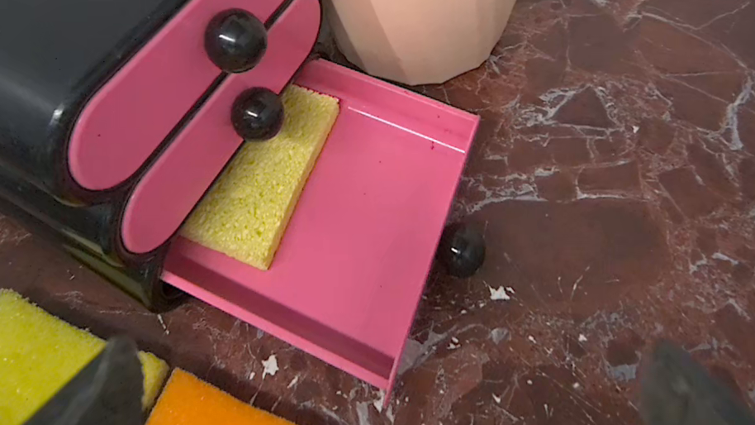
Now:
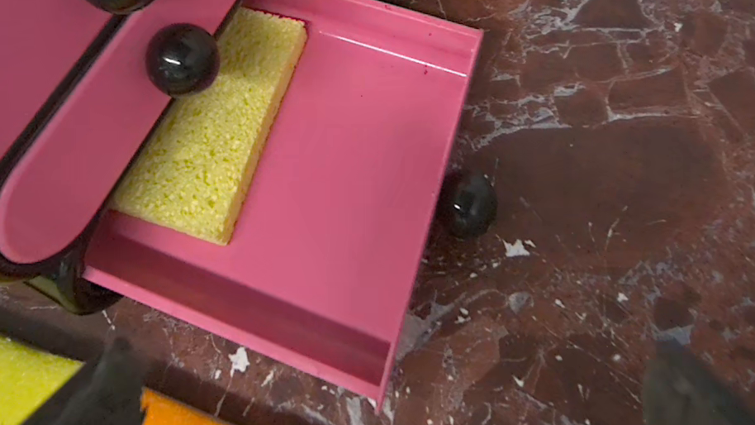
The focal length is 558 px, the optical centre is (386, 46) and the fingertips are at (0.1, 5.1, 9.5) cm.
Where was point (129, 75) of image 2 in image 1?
[219, 121]
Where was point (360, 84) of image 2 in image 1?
[380, 152]
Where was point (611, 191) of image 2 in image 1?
[577, 254]
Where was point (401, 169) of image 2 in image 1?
[410, 221]
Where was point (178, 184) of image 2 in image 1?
[233, 216]
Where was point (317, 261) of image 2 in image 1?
[339, 287]
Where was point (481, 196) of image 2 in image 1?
[473, 243]
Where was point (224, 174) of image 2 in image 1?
[270, 211]
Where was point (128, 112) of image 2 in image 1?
[214, 149]
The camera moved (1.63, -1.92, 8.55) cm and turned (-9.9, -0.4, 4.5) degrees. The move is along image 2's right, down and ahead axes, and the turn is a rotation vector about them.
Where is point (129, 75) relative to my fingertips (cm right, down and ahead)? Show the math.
In image 1: (219, 121)
Lens distortion: small
Without the rotation = (219, 121) rotated by (9.9, 0.4, -4.5) degrees = (227, 37)
Shift in x = 227 - 129 = 98 px
Pixels from centre = 227 - 386 = -159 px
Depth = (focal length * move right - pixels from centre * move ahead) / shift = (558 * 1.63 - (-159) * 8.55) / 98 = (909.54 - (-1359.45)) / 98 = 2268.99 / 98 = 23.2 cm
Right of the camera = (x - centre x) * depth / focal length = (129 - 386) * 23.2 / 558 = -10.7 cm
Down from the camera = (y - centre y) * depth / focal length = (75 - 46) * 23.2 / 558 = 1.2 cm
From the fingertips = (right, down, depth) - fingertips = (-10.7, 1.2, 23.2) - (0.1, 5.1, 9.5) = (-10.8, -3.9, 13.7) cm
Would the fingertips close on that exact spot? no
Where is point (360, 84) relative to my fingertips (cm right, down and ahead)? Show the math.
In image 1: (380, 152)
Lens distortion: small, but non-square pixels can throw off triangulation
Depth ≈ 32.1 cm
Right of the camera ≈ -1.5 cm
Down from the camera ≈ 2.0 cm
From the fingertips = (right, down, depth) - fingertips = (-1.5, 2.0, 32.1) - (0.1, 5.1, 9.5) = (-1.6, -3.1, 22.6) cm
Would the fingertips close on that exact spot? no
